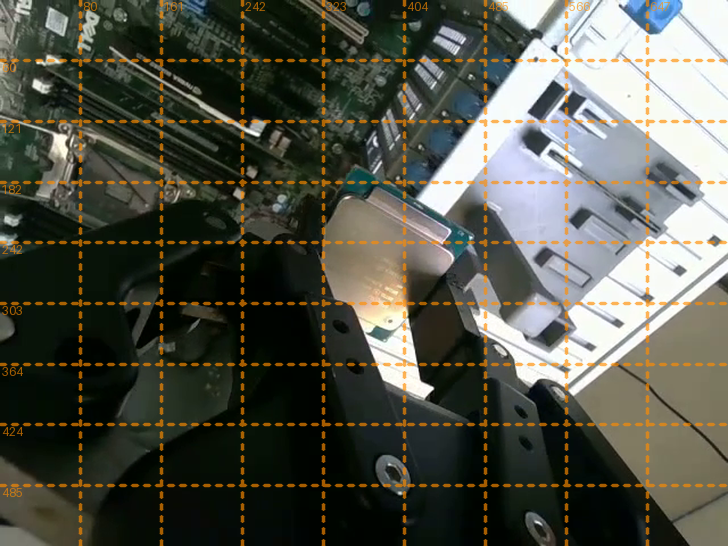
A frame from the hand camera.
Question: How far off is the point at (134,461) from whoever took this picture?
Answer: 6.1 centimeters

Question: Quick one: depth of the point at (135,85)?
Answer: 31.5 centimeters

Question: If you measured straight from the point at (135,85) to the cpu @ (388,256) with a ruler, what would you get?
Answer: 27.4 centimeters

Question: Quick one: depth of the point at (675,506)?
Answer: 237.0 centimeters

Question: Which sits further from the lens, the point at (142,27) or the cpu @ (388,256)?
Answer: the point at (142,27)

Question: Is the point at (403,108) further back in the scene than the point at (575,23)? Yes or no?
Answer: yes

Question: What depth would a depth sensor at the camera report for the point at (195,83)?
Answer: 25.2 centimeters

